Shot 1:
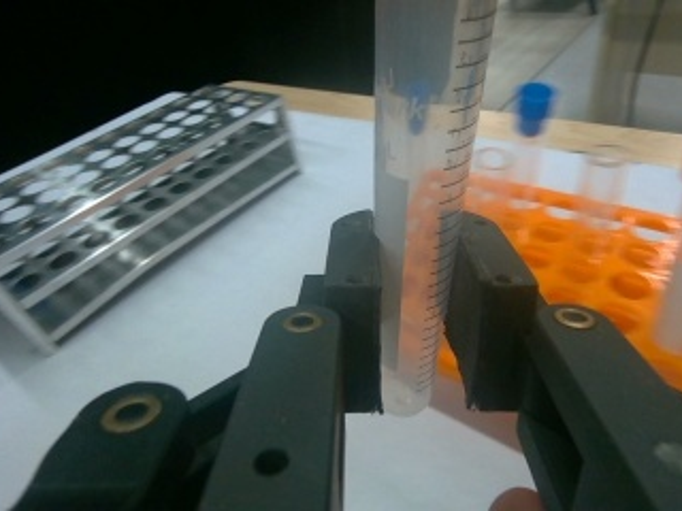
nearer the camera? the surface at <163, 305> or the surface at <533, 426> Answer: The surface at <533, 426>
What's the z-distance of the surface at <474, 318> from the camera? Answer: 8.0 cm
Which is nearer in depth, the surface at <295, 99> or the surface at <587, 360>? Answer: The surface at <587, 360>
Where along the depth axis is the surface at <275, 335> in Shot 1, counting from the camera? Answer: 7.0 cm
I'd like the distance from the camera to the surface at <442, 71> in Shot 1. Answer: 6.1 cm
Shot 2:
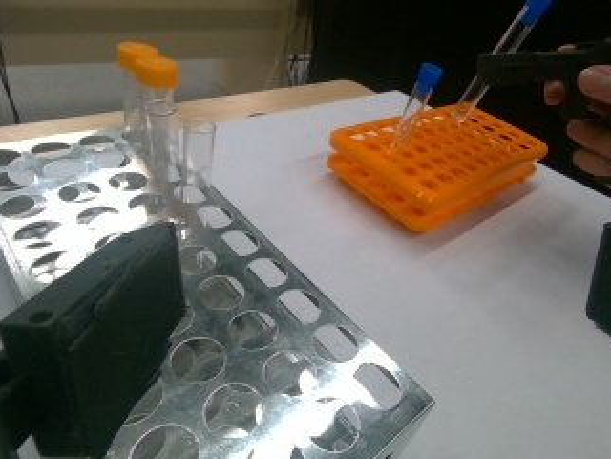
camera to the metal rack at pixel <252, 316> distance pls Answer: 17.0 cm
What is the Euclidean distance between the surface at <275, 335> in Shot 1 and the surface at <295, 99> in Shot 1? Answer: 61.5 cm
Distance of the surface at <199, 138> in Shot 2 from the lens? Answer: 20.9 cm
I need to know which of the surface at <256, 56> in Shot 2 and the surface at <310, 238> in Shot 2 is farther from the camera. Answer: The surface at <256, 56> in Shot 2
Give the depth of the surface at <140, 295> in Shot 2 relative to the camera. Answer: 7.6 cm
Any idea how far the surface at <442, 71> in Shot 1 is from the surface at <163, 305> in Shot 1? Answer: 30.1 cm
